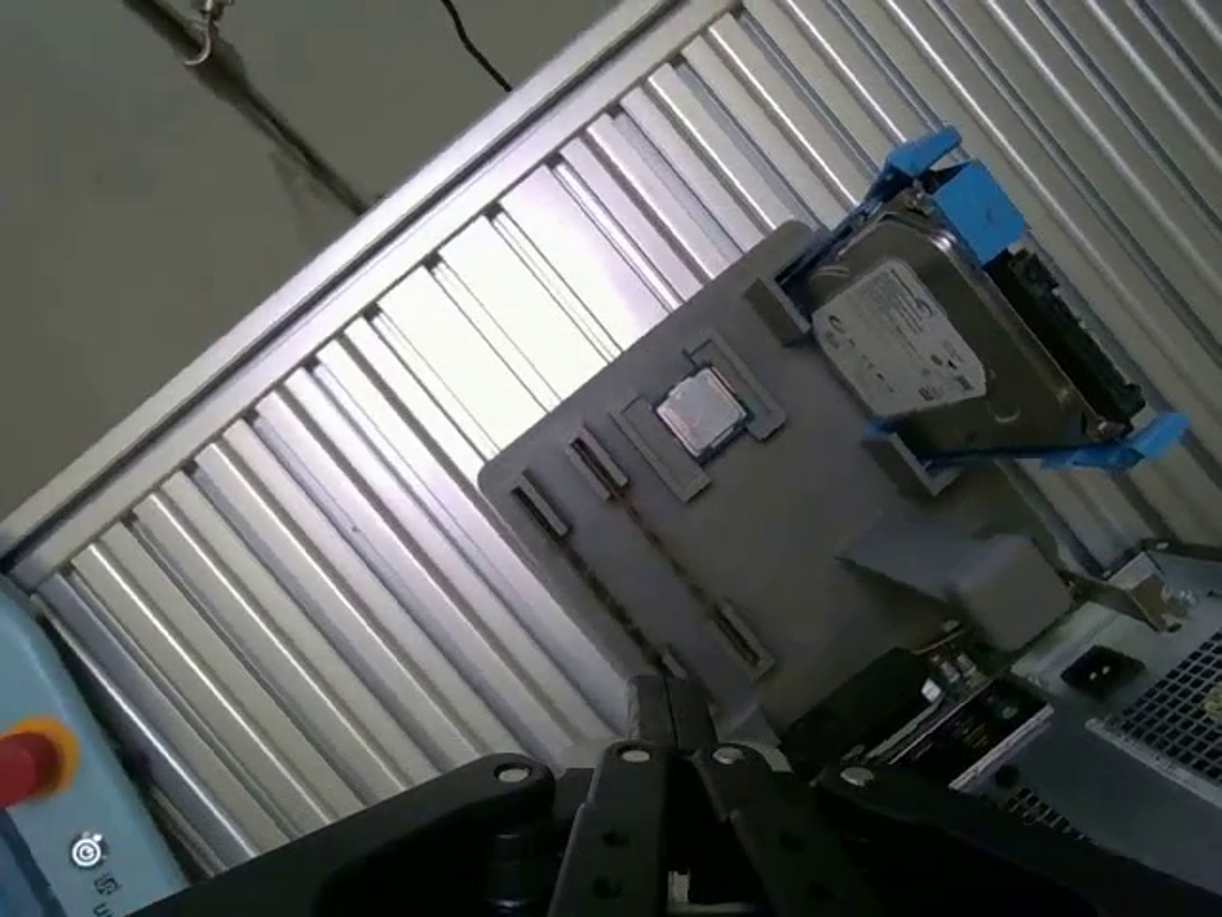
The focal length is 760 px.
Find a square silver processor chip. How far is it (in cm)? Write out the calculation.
Pixel: (701, 411)
Edges: (680, 384), (723, 440)
Apparent size = √((723 − 680)² + (440 − 384)²) = 71 px
True size ≈ 3.3 cm
Distance = focal length × true size / apparent size = 760 × 3.3 / 71 = 35.3 cm
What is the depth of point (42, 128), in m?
1.055
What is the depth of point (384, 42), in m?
1.070
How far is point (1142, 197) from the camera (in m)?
0.378
